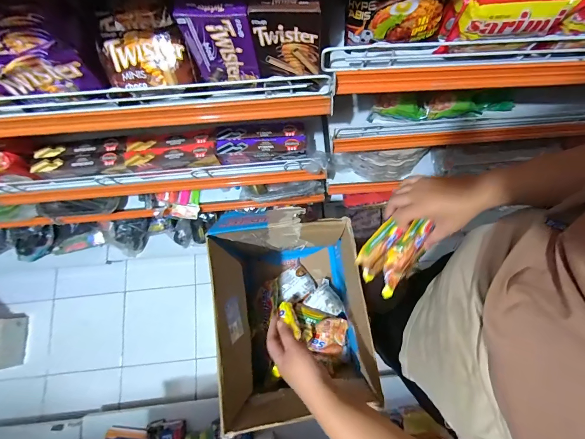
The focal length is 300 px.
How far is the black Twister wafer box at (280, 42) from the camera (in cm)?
41.0
